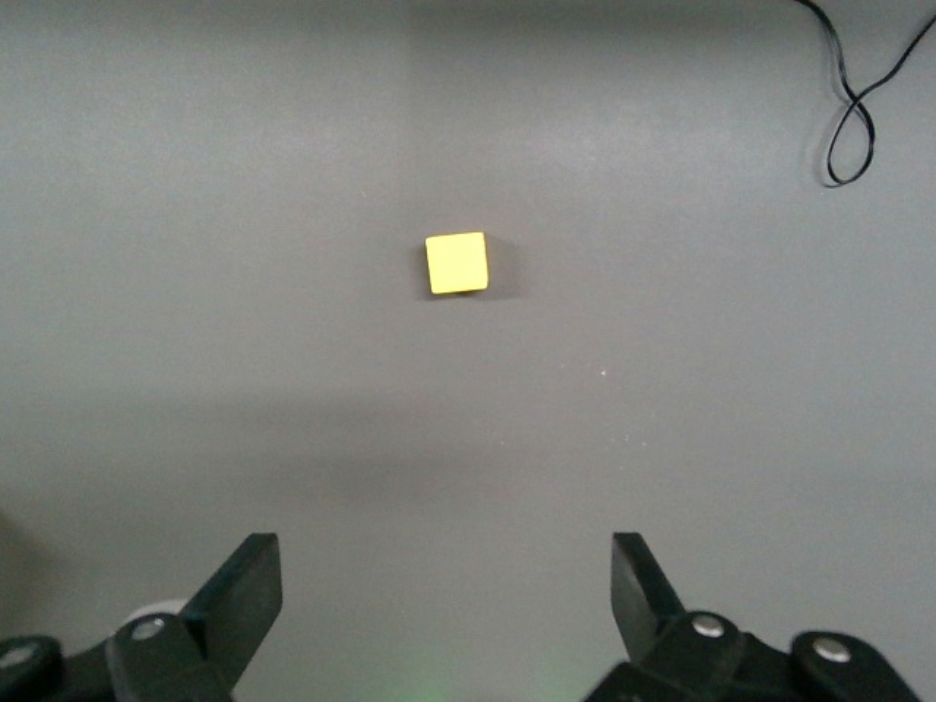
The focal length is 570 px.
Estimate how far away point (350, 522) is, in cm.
61.2
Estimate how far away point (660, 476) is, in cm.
58.2
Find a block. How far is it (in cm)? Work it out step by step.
Location: (457, 256)
Endpoints: (429, 265), (486, 260)
Apparent size = sqrt((486 - 429)^2 + (265 - 260)^2) = 57 px
True size: about 5.0 cm
Distance = focal length * true size / apparent size = 570 * 5.0 / 57 = 50.0 cm
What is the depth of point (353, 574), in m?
0.624
